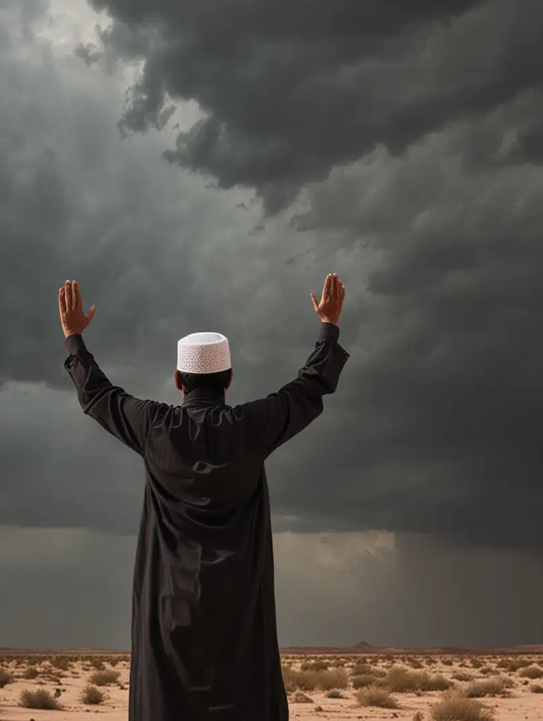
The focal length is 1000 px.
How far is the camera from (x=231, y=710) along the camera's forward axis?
581 centimetres

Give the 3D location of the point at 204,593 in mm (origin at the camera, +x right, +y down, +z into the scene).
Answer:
(-385, 1321, 5777)

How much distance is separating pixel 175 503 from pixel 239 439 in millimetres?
567

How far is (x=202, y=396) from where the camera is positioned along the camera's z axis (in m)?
6.15

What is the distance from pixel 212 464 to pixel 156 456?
35cm

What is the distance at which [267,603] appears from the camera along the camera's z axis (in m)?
5.97

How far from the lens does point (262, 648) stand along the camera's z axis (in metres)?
5.90

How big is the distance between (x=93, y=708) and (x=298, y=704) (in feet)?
16.2

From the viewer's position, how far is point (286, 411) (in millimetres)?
5989

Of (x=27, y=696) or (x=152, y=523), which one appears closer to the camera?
(x=152, y=523)

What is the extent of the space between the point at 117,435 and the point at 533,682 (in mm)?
31765

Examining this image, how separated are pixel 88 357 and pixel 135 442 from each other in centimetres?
74

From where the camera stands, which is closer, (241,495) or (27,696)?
(241,495)

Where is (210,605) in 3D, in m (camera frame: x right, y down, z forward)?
(-0.35, 1.38, 5.78)

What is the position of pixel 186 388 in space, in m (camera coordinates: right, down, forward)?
(-0.53, 0.18, 6.25)

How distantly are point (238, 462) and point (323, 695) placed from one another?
77.2ft

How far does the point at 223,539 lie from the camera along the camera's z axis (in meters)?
5.88

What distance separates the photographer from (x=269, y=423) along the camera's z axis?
590cm

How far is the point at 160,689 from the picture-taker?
5.82m

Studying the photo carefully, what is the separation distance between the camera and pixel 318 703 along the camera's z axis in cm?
2480
